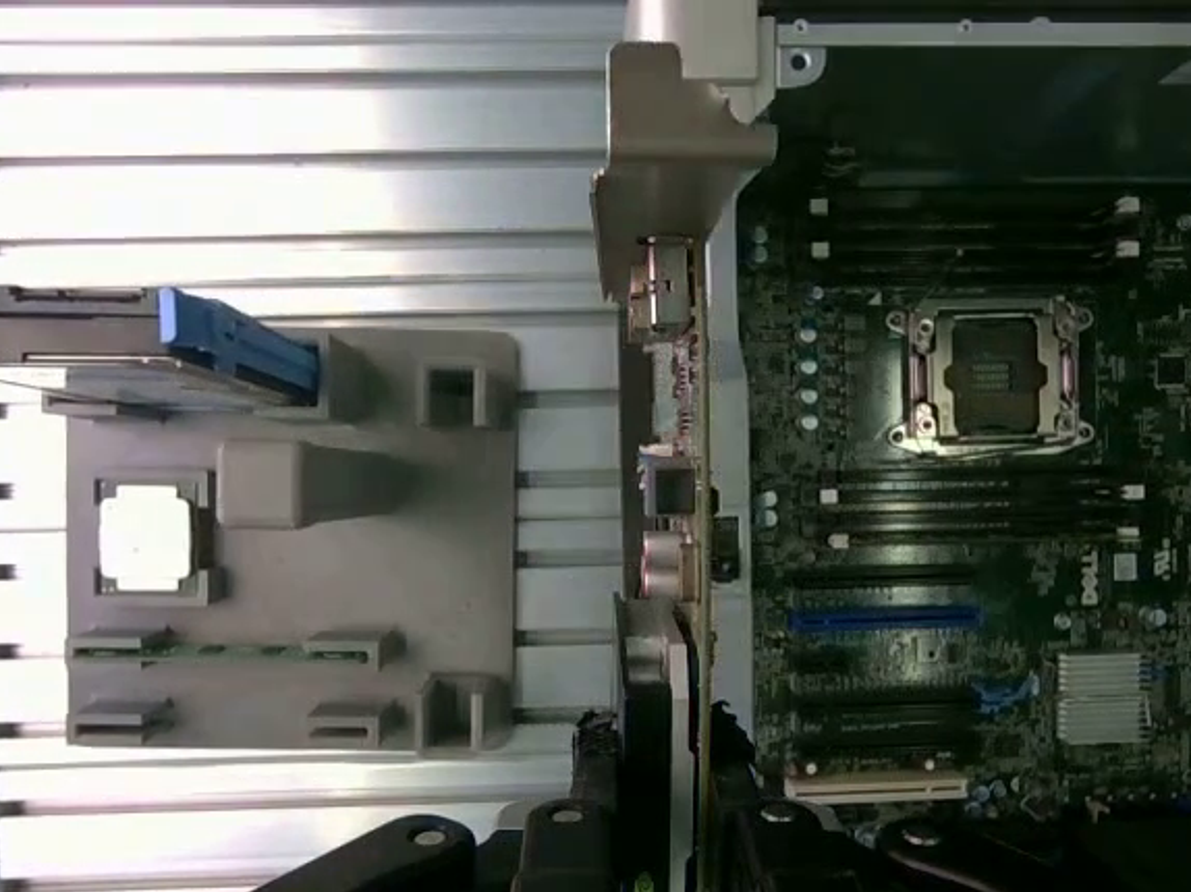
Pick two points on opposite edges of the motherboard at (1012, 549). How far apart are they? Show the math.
Actual span ≈ 30.2 cm
Opposite edges: (1012, 193), (1012, 812)
Span in the image = 812 - 193 = 619 px
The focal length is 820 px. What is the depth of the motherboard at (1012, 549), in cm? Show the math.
Distance = focal length * actual span / span in the image = 820 * 30.2 / 619 = 40.0 cm
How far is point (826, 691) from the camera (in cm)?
39.7
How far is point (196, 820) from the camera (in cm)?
40.6
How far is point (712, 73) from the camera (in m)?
0.237
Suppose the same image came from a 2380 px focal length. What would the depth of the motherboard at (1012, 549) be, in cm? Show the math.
Distance = focal length * actual span / span in the image = 2380 * 30.2 / 619 = 116.1 cm
